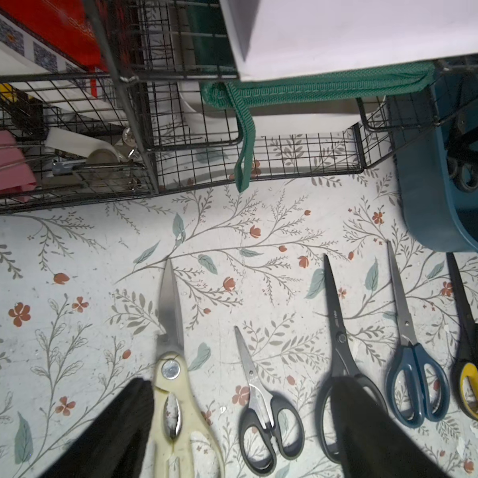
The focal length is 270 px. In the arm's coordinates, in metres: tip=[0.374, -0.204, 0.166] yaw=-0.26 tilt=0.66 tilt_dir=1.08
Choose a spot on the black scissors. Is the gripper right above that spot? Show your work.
Black scissors: at (343, 364)
Spot straight below the gripper: (209, 328)
Error right in the image ~ 0.131 m
Error up in the image ~ -0.036 m
Image right, in the arm's axes = (cos(yaw), sin(yaw)) = (cos(-0.26), sin(-0.26)) = (0.966, -0.257)
Image up, in the arm's axes = (-sin(yaw), cos(yaw)) = (0.257, 0.966)
Move = error right * image right + error up * image up = 0.131 * (0.966, -0.257) + (-0.036) * (0.257, 0.966) = (0.117, -0.068) m
Target = tip + move = (0.374, -0.204) + (0.117, -0.068) = (0.491, -0.272) m
Length of the move = sqrt(0.117**2 + (-0.068)**2) = 0.135 m
Lined up (within 0.02 m)? 0.135 >= 0.02, so no
